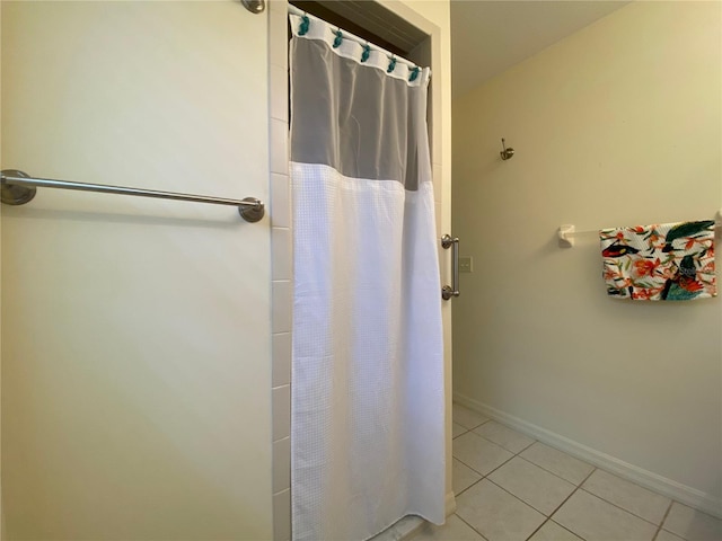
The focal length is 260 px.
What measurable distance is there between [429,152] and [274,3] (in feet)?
2.30

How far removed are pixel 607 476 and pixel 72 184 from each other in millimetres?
2420

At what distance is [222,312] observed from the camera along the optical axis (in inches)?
28.3

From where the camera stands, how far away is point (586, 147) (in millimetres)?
1479

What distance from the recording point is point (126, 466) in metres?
0.63

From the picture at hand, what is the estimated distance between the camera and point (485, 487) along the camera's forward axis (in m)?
1.32

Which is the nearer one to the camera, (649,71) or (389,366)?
(389,366)

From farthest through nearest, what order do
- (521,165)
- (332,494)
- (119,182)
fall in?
1. (521,165)
2. (332,494)
3. (119,182)

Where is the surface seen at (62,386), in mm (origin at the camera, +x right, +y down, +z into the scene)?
(-645, 250, 564)

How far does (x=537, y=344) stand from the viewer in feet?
5.62

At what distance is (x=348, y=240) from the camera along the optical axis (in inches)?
38.0

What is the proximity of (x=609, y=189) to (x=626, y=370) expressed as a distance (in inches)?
37.9

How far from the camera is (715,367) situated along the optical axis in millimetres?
1146

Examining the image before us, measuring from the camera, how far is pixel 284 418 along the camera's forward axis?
0.80 meters

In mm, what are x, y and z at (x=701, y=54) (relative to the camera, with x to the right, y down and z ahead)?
(1502, -954, 1153)

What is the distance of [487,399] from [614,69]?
2.17 m

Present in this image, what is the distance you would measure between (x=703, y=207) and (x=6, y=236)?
91.1 inches

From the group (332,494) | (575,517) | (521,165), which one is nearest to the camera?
(332,494)

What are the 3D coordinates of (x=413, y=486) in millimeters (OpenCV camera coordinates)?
(223, 919, 1110)

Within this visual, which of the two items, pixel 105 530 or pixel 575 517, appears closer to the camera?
pixel 105 530

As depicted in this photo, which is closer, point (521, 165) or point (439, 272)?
point (439, 272)

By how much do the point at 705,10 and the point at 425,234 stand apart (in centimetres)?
159

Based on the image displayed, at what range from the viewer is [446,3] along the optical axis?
1.15 metres
